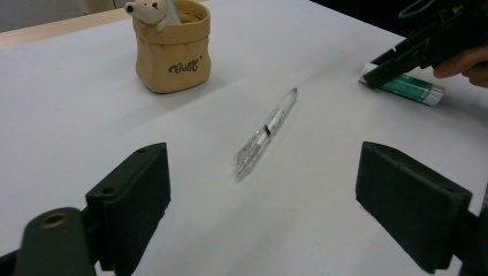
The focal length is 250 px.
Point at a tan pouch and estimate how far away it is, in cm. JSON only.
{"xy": [173, 63], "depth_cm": 25.4}
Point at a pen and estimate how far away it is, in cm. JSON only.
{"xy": [250, 152], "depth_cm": 22.9}
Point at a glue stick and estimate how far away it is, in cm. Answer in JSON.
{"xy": [408, 86], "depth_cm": 31.2}
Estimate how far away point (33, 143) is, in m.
0.22
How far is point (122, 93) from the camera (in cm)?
27.4
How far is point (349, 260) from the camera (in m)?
0.18
